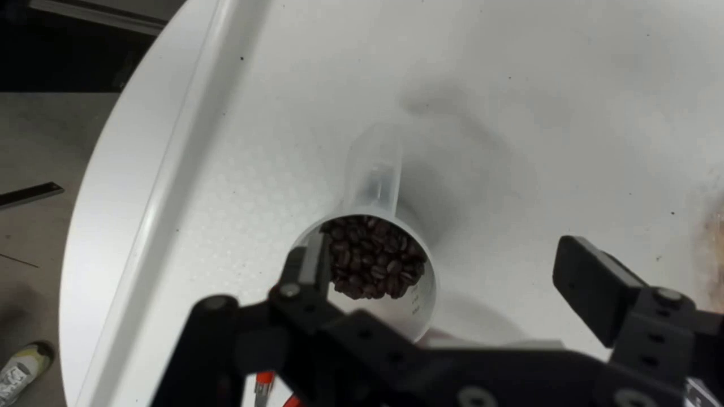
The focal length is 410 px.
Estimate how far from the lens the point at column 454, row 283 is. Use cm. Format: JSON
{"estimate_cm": 29.9}
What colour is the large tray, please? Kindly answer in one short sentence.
The tray is white.
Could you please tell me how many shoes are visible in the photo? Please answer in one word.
One
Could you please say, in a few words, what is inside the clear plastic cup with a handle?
Dark coffee beans
